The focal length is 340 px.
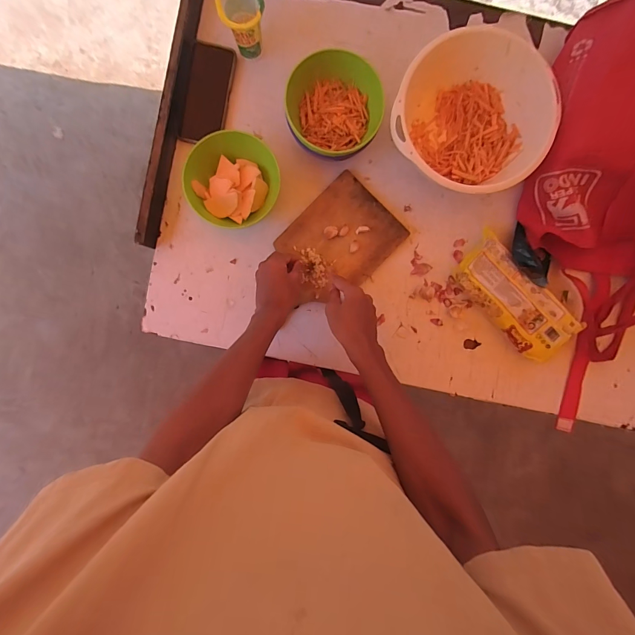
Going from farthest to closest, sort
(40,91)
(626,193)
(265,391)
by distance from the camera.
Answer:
1. (40,91)
2. (626,193)
3. (265,391)

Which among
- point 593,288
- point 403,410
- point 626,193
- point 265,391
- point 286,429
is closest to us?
point 286,429

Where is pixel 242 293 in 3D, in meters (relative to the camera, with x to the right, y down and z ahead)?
(-0.136, -0.045, 0.629)

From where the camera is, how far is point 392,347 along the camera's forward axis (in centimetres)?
63.4

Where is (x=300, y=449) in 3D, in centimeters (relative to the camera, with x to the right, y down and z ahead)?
(-1.8, 13.4, 35.0)

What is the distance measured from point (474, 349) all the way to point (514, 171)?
12.07 inches

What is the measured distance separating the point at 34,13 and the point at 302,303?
174.2cm

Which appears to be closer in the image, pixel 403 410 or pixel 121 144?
pixel 403 410

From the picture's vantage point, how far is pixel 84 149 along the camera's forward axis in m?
1.361

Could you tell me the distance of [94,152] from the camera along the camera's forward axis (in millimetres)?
1366

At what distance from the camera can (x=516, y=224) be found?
2.022 ft

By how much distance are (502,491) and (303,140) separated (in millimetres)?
1617

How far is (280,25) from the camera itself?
0.599m

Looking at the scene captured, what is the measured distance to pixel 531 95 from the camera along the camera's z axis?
560 mm

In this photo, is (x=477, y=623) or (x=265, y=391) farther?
(x=265, y=391)

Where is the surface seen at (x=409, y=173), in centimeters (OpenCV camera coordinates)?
(16.7, -26.1, 62.3)

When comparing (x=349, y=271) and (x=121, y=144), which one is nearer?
(x=349, y=271)

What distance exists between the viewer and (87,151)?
53.65 inches

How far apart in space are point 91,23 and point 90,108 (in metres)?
0.322

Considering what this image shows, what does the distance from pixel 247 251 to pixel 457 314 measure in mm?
398

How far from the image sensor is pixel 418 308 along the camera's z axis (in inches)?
24.80

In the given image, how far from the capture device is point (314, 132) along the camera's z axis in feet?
1.841

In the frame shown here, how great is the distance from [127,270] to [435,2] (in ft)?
4.251
